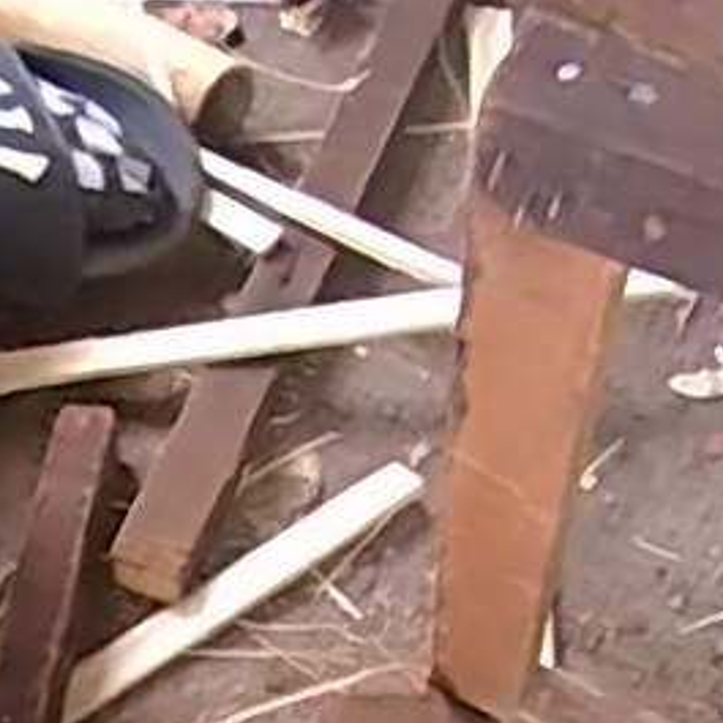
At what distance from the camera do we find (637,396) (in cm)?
64.6

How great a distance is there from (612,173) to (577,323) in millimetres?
47

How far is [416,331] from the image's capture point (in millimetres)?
622

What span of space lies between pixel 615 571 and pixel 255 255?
0.635ft

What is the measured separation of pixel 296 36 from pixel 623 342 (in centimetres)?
22.6

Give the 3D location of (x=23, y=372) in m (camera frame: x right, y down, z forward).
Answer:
(-0.134, 0.004, 0.607)

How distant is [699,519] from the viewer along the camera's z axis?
60.3 centimetres

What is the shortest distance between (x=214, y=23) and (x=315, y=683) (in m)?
0.356

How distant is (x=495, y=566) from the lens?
0.428 metres

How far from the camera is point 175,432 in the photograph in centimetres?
60.4

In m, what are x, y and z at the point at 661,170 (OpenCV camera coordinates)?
(0.051, -0.033, 0.277)

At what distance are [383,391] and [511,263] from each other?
1.063 ft

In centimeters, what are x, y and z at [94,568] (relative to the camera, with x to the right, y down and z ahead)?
(-9.8, 7.6, 56.3)

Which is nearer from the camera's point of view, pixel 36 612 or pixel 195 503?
pixel 36 612

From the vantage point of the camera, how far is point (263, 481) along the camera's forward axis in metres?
0.603

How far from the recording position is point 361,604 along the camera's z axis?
0.572 metres

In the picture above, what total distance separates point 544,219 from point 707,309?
378 millimetres

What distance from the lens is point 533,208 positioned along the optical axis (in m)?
0.301

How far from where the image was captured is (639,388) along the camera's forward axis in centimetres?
65.0
